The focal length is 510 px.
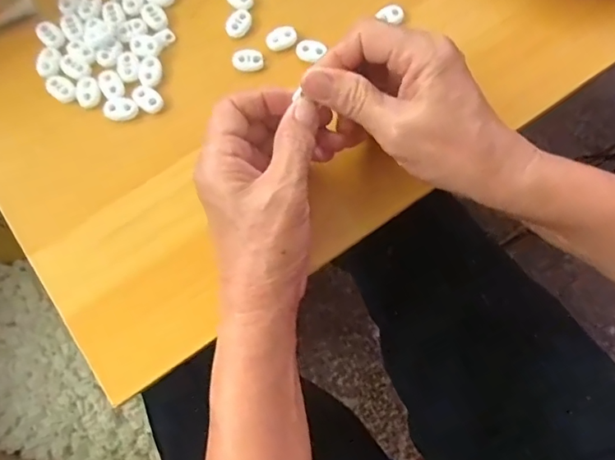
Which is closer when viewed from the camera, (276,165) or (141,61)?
(276,165)

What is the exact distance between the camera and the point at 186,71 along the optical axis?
36.1cm

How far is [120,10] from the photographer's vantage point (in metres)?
0.366

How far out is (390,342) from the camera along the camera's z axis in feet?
1.579

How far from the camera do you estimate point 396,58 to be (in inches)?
10.65

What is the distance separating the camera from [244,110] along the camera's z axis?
0.943 ft

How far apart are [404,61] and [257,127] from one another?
94 millimetres

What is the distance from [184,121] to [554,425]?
0.378 m

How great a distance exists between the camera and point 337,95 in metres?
0.285

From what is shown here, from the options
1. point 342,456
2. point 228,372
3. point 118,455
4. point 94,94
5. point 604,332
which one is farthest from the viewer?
point 118,455

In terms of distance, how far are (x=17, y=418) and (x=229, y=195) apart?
63.4cm

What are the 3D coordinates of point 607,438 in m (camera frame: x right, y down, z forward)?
(0.234, 0.162, 0.395)

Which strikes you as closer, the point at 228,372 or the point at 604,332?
the point at 228,372

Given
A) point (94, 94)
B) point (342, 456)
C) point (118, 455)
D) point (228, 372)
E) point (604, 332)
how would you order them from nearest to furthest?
point (228, 372) → point (94, 94) → point (342, 456) → point (604, 332) → point (118, 455)

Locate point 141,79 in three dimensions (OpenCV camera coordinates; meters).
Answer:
(-0.115, -0.105, 0.352)

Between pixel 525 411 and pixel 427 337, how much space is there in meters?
0.100

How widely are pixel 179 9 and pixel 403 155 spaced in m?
0.213

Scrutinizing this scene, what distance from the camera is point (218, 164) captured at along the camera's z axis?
10.66 inches

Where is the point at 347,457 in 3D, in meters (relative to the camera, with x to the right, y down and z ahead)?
(0.035, 0.201, 0.445)

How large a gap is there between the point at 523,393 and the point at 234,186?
1.056 feet

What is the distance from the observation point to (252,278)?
0.865ft

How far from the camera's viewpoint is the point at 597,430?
0.400m
